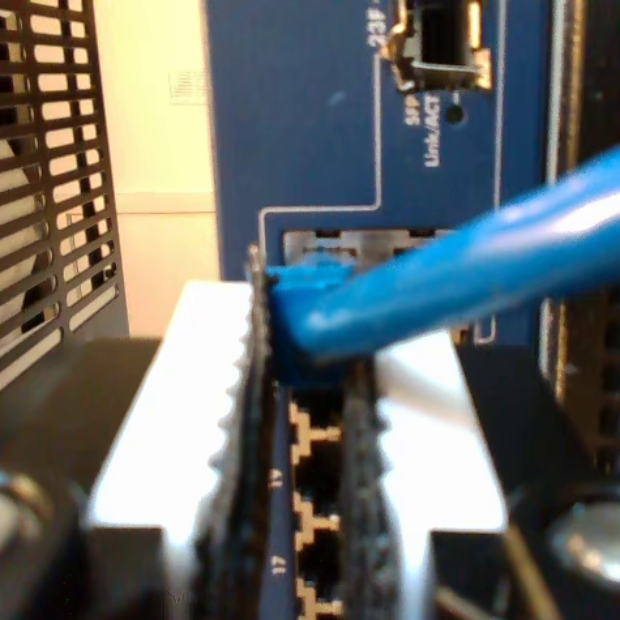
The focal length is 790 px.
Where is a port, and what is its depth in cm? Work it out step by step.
Location: (434, 48)
Endpoints: (384, 46), (483, 46)
Size in pixels = 483 - 384 = 99 px
True size ~ 1.3 cm
Distance = focal length * true size / size in pixels = 790 * 1.3 / 99 = 10.4 cm
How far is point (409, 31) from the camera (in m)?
0.104
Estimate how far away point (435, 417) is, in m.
0.081
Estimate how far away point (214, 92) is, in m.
0.109
